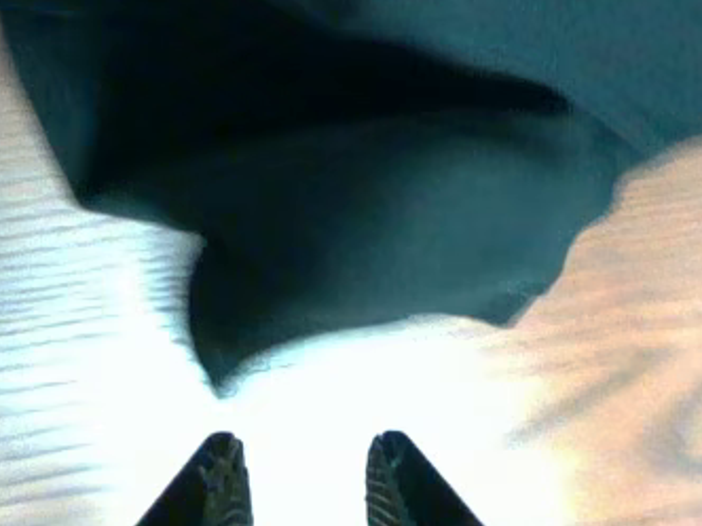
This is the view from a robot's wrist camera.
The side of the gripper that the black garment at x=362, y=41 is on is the right.
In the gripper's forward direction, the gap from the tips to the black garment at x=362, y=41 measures 5.1 inches.
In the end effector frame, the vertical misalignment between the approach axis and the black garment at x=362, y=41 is 1.3 inches up.
